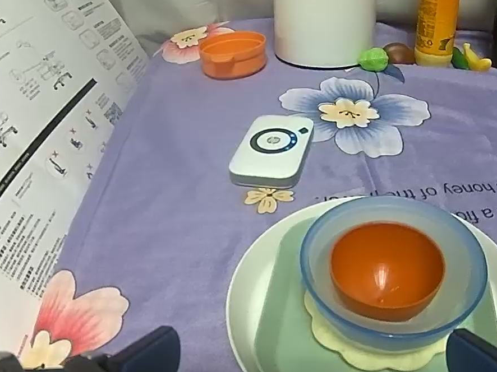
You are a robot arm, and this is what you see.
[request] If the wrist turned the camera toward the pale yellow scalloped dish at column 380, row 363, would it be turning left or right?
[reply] Right
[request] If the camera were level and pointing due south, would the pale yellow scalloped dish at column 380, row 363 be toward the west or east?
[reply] West
